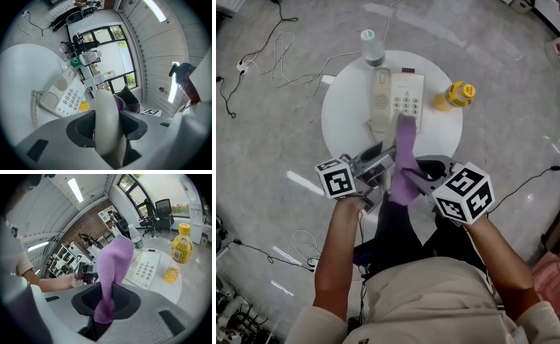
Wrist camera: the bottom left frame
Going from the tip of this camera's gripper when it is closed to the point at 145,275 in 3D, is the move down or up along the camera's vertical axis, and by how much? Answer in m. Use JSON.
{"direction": "down", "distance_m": 0.034}

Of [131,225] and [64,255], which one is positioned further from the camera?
[64,255]

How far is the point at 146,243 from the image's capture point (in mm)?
1253

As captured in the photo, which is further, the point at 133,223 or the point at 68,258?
the point at 68,258

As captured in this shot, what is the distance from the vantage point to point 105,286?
8.5 cm

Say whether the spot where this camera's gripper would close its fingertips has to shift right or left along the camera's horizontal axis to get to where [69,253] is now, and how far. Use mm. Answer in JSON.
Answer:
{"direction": "left", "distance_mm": 2458}

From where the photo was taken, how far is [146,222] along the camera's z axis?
1106 mm

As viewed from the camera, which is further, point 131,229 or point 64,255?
point 64,255

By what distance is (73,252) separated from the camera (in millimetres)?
2636

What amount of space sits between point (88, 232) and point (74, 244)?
3.854ft

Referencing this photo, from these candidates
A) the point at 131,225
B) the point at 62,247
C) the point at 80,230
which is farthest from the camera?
the point at 80,230

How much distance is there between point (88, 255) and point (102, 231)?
185.0cm

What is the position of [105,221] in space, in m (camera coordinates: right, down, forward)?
(-0.090, -2.051, 2.490)

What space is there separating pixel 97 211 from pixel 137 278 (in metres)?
3.656

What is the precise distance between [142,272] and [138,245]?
18.1cm

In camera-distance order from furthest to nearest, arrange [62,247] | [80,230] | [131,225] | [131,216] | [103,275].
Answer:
1. [80,230]
2. [62,247]
3. [131,216]
4. [131,225]
5. [103,275]

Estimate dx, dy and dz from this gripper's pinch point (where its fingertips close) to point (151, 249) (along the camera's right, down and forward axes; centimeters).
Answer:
(26.8, -9.8, 12.2)

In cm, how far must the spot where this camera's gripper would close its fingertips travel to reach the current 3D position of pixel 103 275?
2.8

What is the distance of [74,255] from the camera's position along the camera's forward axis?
8.882 feet

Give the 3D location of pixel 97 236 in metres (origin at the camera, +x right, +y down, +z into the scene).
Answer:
(-0.613, -1.395, 3.034)

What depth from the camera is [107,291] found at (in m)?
0.084

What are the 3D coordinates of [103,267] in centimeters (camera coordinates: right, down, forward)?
(-0.7, 1.7, 9.0)

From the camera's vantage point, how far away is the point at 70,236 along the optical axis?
274.1 cm

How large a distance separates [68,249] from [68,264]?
1166mm

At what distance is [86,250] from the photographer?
3345 millimetres

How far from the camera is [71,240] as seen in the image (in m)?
2.875

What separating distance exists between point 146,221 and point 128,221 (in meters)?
1.611
